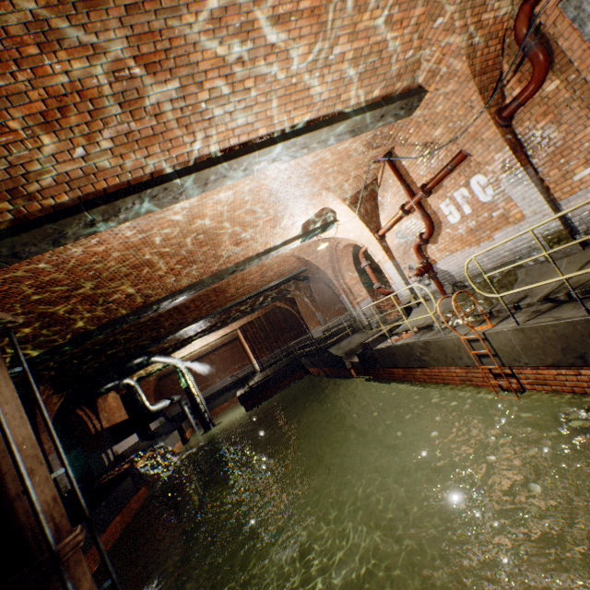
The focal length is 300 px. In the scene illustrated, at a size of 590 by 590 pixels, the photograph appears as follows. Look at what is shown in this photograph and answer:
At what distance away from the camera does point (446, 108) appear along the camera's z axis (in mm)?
5656

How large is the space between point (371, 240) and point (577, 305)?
21.9ft

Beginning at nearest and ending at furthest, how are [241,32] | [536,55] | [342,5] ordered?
[241,32], [342,5], [536,55]

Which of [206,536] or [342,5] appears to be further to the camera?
[206,536]

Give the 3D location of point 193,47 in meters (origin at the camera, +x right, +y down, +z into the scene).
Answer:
(-1.07, -2.59, 3.09)

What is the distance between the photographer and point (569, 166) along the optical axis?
5035mm

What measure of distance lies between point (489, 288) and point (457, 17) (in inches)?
197

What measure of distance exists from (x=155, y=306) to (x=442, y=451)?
948cm

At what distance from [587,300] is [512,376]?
5.81ft

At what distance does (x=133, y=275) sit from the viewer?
23.2 ft

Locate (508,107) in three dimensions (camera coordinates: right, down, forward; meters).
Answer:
(3.81, -3.35, 5.27)

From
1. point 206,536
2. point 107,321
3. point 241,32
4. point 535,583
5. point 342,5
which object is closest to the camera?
point 241,32

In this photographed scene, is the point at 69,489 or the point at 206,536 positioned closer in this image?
the point at 69,489

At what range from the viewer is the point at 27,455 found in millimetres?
5027

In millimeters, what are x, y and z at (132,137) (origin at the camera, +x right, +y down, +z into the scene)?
(-1940, -1874, 3518)

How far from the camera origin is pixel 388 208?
9438 mm

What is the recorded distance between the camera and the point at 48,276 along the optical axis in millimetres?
5387

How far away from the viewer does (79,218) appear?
3854mm

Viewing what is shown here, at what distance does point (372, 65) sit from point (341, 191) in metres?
4.32

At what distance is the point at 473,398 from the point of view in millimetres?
6469

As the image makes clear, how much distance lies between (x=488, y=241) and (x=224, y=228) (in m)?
6.33

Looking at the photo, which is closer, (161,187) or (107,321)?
(161,187)

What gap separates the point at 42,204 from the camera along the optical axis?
3590mm
